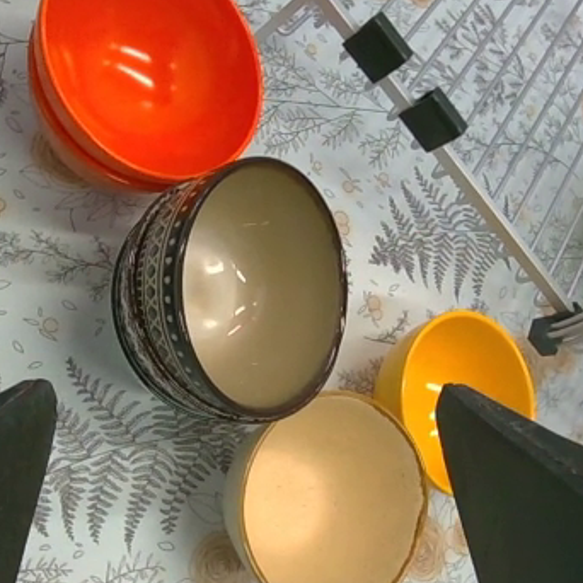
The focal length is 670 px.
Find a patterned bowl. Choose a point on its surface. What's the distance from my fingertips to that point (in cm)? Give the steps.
Where the fingertips would meet: at (244, 399), depth ≈ 14.9 cm
Patterned bowl: at (239, 278), depth ≈ 33.6 cm
Forward = object depth − fingertip depth = 33.6 − 14.9 = 18.7 cm
Right of the fingertips ≈ -0.4 cm
Down from the fingertips ≈ -3.8 cm
Total distance = √(forward² + right² + down²) = √(18.7² + (-0.4)² + (-3.8)²) = 19.1 cm
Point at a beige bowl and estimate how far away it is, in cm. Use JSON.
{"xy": [326, 491], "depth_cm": 38.4}
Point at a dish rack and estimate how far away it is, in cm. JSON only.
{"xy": [568, 244], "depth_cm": 55.9}
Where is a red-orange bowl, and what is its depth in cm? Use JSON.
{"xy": [149, 55], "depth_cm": 32.4}
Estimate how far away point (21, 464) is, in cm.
13.1
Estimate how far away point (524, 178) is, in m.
0.542
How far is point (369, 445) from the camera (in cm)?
36.5
